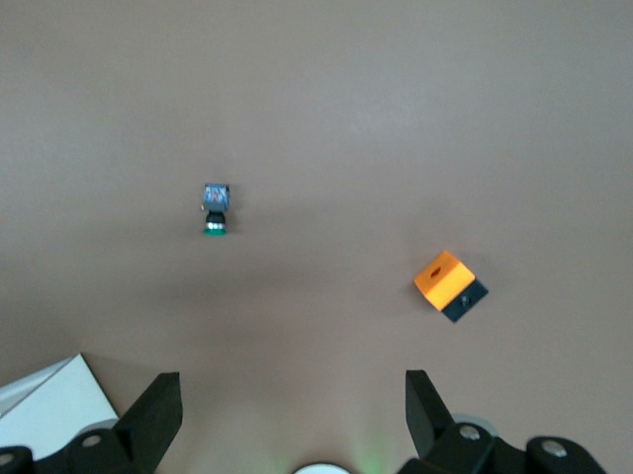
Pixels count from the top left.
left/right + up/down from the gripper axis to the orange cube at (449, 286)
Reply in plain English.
The alignment correction needed for the orange cube at (449, 286) in gripper coordinates is 8.0 inches to the right and 2.2 inches down.
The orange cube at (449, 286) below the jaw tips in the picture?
No.
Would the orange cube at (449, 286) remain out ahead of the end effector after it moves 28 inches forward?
No.
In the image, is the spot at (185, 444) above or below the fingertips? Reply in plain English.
In the image, the spot at (185, 444) is below the fingertips.
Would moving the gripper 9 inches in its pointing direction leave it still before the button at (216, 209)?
Yes.
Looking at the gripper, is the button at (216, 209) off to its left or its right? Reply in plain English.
From the hand's current position, the button at (216, 209) is to the left.
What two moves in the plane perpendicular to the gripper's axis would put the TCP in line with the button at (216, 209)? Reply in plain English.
The alignment correction needed for the button at (216, 209) in the end effector's frame is 5.5 inches to the left and 2.2 inches up.
